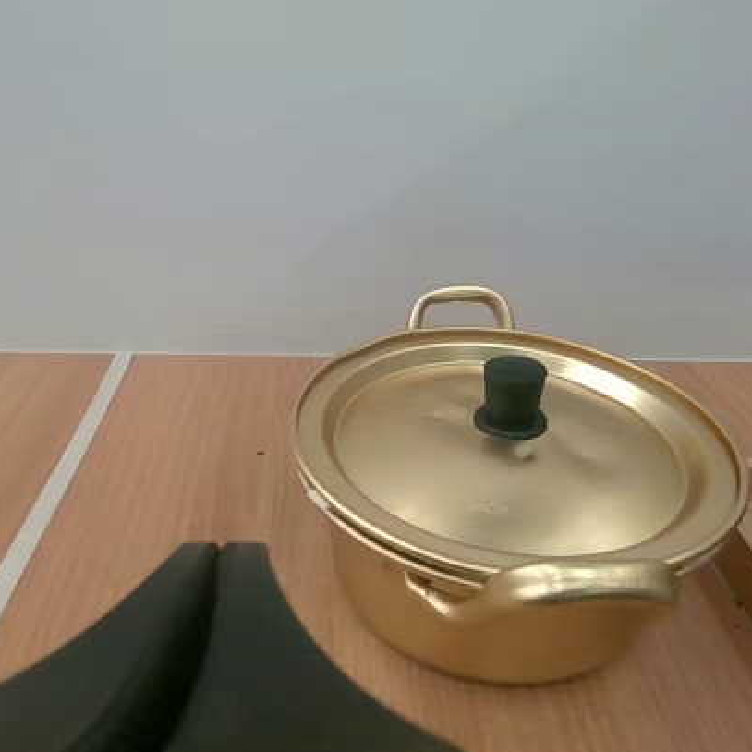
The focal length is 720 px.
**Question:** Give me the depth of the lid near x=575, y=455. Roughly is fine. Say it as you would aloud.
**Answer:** ten inches

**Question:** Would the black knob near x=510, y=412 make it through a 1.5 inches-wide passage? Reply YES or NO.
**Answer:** YES

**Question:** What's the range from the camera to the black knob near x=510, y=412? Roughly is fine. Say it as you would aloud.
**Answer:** eleven inches

